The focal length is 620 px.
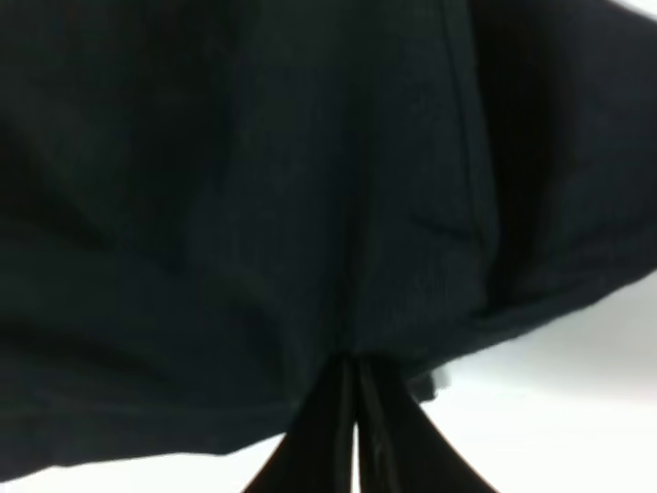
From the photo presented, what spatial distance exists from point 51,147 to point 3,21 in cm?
3.4

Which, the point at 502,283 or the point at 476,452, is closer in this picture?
the point at 502,283

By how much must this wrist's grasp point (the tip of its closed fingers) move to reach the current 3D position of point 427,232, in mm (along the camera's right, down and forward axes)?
(25, -34, 56)

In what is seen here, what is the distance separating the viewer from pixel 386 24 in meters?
0.16

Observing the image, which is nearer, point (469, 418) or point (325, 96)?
point (325, 96)

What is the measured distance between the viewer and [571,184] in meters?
0.17

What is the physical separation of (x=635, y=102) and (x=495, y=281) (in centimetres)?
5.9

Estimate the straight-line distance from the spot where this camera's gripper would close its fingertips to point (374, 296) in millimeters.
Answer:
61

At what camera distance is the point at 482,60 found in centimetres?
16.5

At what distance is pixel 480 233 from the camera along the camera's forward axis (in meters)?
0.18

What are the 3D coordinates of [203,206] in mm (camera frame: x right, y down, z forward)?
(-36, -12, 179)

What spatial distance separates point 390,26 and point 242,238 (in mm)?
71

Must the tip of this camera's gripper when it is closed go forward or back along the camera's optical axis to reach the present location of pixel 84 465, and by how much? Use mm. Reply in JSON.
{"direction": "back", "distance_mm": 36}

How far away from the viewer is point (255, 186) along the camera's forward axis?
17.6cm

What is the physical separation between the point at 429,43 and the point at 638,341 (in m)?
0.13

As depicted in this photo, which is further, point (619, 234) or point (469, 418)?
point (469, 418)

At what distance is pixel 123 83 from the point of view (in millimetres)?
169

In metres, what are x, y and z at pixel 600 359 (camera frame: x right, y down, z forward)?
(0.092, 0.038, 0.216)

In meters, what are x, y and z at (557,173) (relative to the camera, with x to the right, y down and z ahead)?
(0.061, -0.020, 0.170)

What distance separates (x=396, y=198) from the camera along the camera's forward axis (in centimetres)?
17.5

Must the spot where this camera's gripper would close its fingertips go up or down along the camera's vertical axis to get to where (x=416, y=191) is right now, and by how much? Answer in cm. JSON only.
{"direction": "up", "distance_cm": 4.5}

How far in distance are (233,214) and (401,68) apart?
0.06 m

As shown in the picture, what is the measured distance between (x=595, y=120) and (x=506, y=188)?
28 millimetres

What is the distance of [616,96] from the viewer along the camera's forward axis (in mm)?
164

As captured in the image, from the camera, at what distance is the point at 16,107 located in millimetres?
170
